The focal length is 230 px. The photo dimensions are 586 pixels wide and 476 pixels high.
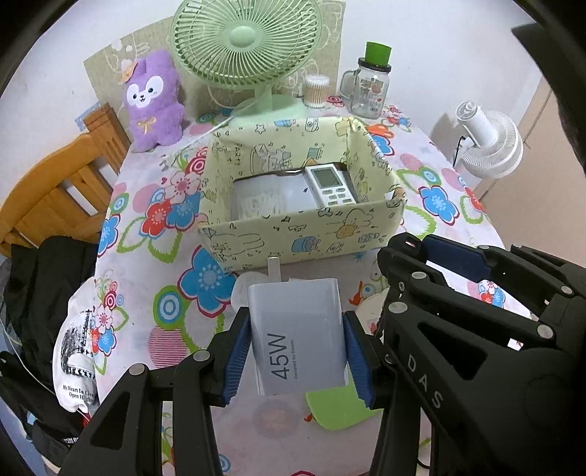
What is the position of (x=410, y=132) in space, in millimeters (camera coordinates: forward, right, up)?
(420, 270, 290)

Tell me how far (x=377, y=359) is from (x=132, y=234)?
374 millimetres

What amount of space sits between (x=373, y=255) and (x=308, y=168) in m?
0.152

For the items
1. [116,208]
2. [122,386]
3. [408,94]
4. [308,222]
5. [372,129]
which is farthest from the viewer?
[408,94]

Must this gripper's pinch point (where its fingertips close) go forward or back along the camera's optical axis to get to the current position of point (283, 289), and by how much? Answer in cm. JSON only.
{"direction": "back", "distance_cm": 2.4}

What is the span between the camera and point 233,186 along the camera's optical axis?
306mm

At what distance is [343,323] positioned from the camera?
10.5 centimetres

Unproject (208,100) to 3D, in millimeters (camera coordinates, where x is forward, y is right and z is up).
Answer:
(422, -211, 377)

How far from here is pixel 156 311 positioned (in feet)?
0.793

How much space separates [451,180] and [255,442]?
531 mm

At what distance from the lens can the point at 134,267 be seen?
26.7cm

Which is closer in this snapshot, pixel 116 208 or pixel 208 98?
pixel 116 208

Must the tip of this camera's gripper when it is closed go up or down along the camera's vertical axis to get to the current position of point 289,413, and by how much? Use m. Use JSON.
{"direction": "down", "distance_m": 0.133}

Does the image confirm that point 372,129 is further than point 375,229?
Yes

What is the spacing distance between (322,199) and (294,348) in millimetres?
218

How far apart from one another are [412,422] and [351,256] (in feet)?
0.791

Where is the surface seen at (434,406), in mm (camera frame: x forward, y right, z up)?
(40, 36, -39)

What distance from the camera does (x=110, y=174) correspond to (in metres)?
0.468

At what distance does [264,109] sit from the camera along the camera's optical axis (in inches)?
15.36

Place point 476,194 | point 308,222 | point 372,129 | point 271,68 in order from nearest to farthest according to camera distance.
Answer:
point 308,222, point 271,68, point 372,129, point 476,194

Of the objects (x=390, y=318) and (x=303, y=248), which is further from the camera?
(x=303, y=248)

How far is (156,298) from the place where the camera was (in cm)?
24.9

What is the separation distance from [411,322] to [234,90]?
583 mm

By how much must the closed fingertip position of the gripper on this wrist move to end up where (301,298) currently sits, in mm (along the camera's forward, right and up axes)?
(-25, 3, 15)

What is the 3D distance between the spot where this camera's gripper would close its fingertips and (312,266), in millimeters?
143

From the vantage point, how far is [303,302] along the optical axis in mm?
105

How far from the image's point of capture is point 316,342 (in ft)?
0.325
